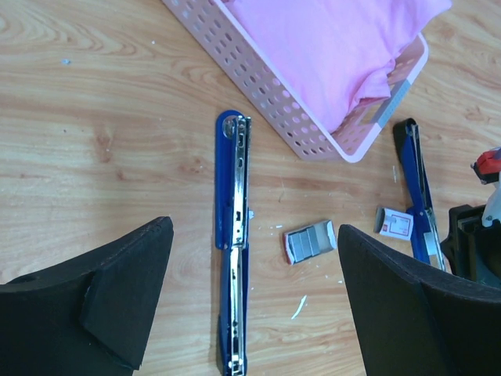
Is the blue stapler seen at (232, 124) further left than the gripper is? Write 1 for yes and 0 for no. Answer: 1
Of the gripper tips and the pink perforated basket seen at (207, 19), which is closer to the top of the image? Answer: The pink perforated basket seen at (207, 19).
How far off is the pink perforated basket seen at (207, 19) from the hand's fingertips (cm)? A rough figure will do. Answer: 23 cm.
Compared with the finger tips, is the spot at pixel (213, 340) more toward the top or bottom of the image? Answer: Bottom.
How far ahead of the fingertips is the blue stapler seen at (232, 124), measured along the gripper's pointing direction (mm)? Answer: 188 mm.
